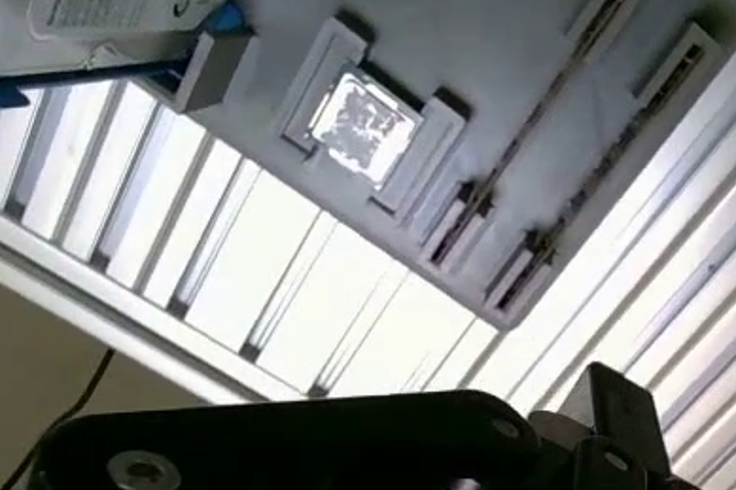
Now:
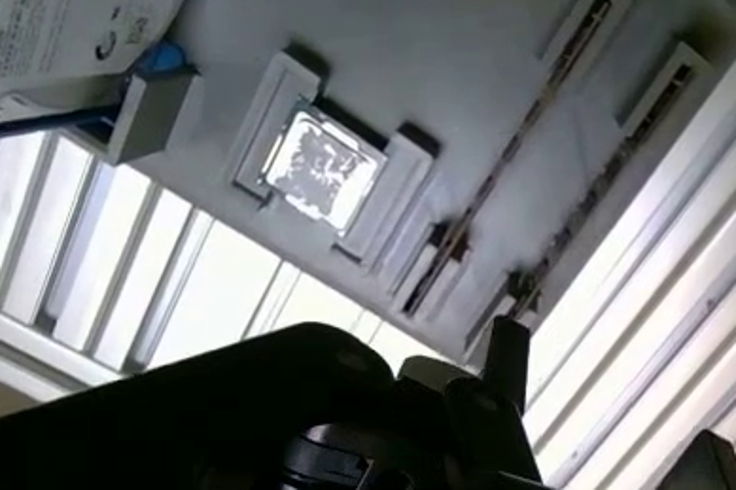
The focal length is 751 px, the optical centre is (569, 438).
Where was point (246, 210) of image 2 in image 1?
[292, 162]
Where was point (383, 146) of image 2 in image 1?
[419, 108]
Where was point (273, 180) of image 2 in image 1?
[318, 135]
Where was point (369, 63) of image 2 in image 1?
[411, 31]
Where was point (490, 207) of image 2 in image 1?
[514, 168]
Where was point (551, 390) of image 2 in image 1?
[562, 342]
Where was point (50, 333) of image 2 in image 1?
[103, 271]
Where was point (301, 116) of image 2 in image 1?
[347, 77]
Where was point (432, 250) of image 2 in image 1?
[459, 206]
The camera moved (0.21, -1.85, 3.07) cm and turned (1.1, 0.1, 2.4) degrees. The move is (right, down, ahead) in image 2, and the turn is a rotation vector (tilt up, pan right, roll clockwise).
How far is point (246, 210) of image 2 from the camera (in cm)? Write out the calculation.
In image 1: (292, 162)
Lens distortion: small
Without the rotation = (292, 162) rotated by (-1.1, -0.1, -2.4) degrees = (281, 190)
Shift in x = 281 - 246 = 35 px
Pixels from centre = 281 - 569 = -288 px
Depth = (focal length * move right - pixels from centre * move ahead) / shift = (751 * 0.21 - (-288) * 3.07) / 35 = (157.71 - (-884.16)) / 35 = 1041.87 / 35 = 29.8 cm
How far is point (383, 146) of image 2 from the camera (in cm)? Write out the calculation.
In image 1: (419, 108)
Lens distortion: small
Without the rotation = (419, 108) rotated by (-1.1, -0.1, -2.4) degrees = (406, 131)
Shift in x = 406 - 383 = 23 px
Pixels from centre = 406 - 569 = -163 px
Depth = (focal length * move right - pixels from centre * move ahead) / shift = (751 * 0.21 - (-163) * 3.07) / 23 = (157.71 - (-500.41)) / 23 = 658.12 / 23 = 28.6 cm
